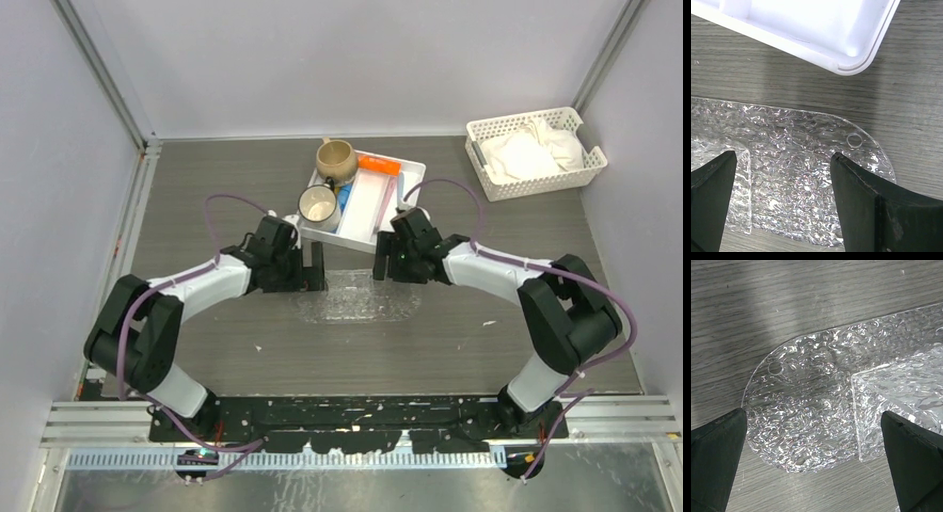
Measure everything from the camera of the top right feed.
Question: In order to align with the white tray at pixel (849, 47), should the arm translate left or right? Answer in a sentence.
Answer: In this image, the white tray at pixel (849, 47) sits on the gripper's right.

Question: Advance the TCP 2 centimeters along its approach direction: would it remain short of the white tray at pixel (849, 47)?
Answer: Yes

